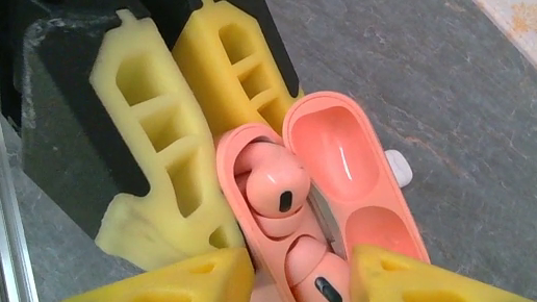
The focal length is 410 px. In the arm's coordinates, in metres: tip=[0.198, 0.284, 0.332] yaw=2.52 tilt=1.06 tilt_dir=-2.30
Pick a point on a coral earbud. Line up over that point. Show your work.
Coral earbud: at (276, 184)
Spot straight below the gripper: (292, 267)
Error right in the image ≈ -0.006 m
Error up in the image ≈ 0.014 m
Image right, in the arm's axes = (cos(yaw), sin(yaw)) = (cos(2.52), sin(2.52)) = (-0.813, 0.582)
Image up, in the arm's axes = (-sin(yaw), cos(yaw)) = (-0.582, -0.813)
Move = error right × image right + error up × image up = -0.006 × (-0.813, 0.582) + 0.014 × (-0.582, -0.813) = (-0.003, -0.015) m
Goal = tip + move = (0.198, 0.284) + (-0.003, -0.015) = (0.195, 0.269) m
Distance to move = √((-0.003)² + (-0.015)²) = 0.015 m
Lined up to begin with (within 0.02 m)? 0.015 < 0.02, so yes
